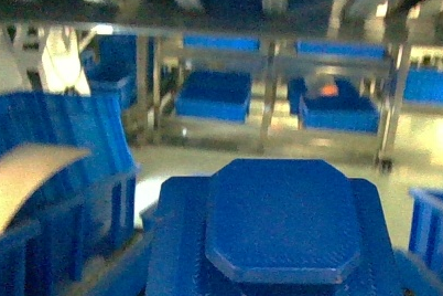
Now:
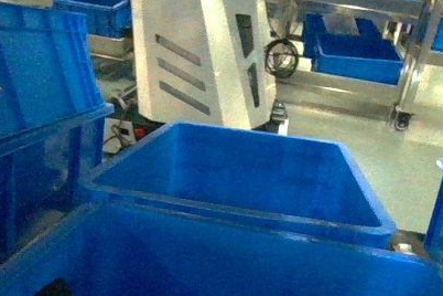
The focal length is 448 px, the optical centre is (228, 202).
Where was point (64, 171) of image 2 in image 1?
[110, 219]
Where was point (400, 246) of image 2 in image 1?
hidden
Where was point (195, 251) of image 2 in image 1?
hidden
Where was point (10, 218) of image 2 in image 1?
[80, 253]
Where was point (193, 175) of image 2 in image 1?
hidden
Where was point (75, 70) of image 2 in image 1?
[115, 139]
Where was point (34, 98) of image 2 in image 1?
[92, 162]
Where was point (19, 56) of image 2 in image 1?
[81, 132]
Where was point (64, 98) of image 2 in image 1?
[109, 161]
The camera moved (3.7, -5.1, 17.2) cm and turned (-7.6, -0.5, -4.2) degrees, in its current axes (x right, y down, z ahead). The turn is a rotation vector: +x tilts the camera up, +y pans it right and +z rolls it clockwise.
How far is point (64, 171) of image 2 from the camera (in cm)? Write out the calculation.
In image 1: (110, 219)
Lens distortion: small
Corrected for the turn = (110, 219) rotated by (7.6, 0.5, 4.2) degrees = (115, 151)
Shift in x = 115 − 64 = 51 px
Pixels from centre = 115 − 228 = -113 px
Depth = (focal length × move right − pixels from centre × move ahead) ÷ shift = (448 × 3.7 − (-113) × 17.2) ÷ 51 = (1657.6 − (-1943.6)) ÷ 51 = 3601.2 ÷ 51 = 70.6 cm
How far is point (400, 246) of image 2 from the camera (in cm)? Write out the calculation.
In image 1: hidden, so can't triangulate
Depth ≈ 80.2 cm
